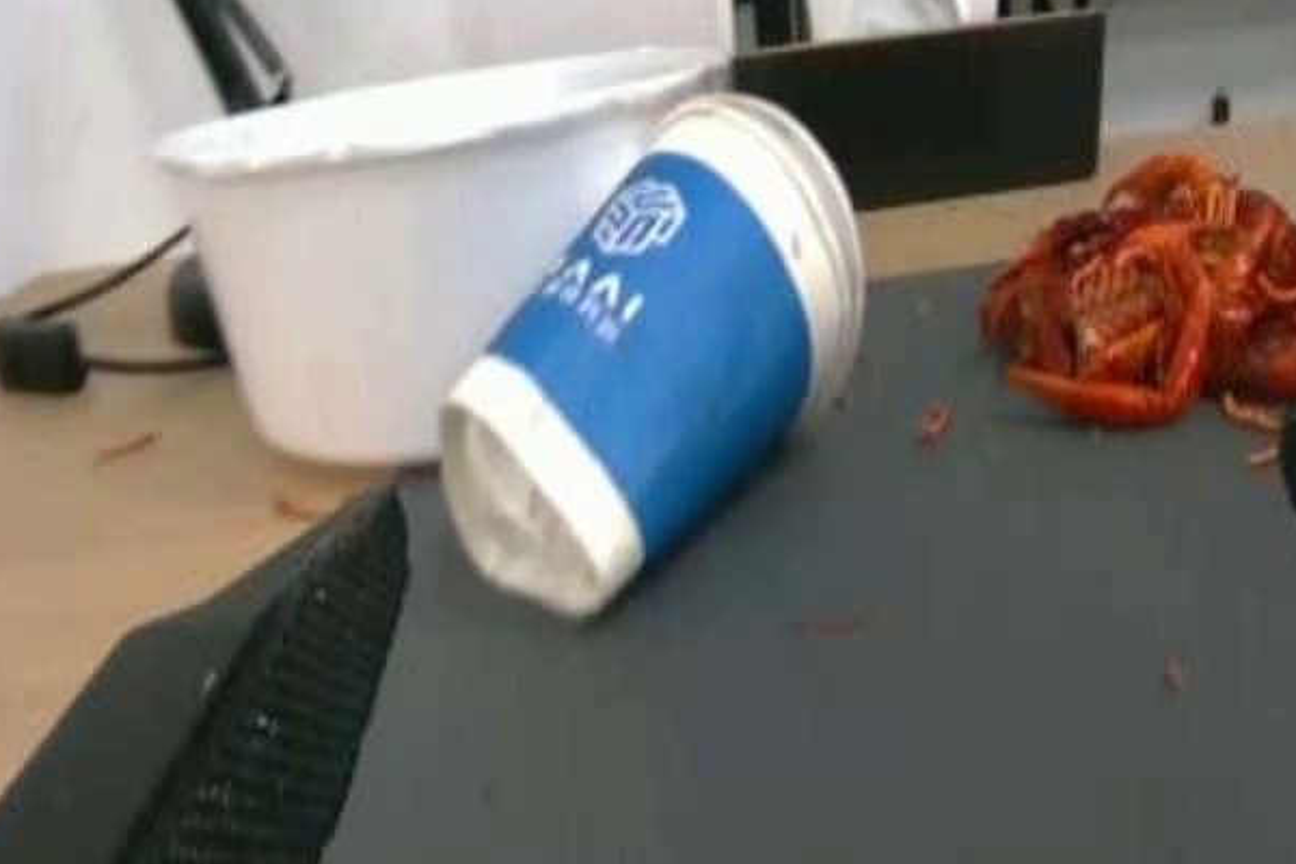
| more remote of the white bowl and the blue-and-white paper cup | The white bowl |
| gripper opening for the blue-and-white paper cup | 8.1 cm |
